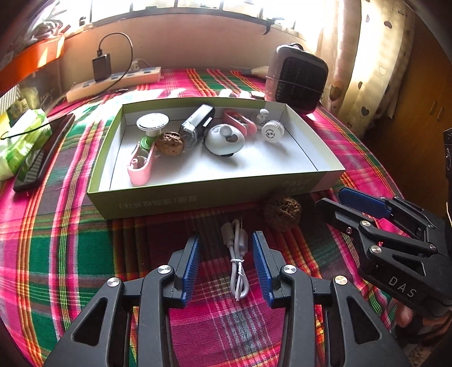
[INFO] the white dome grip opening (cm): 3.9
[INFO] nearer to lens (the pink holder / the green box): green box
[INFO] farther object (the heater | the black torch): heater
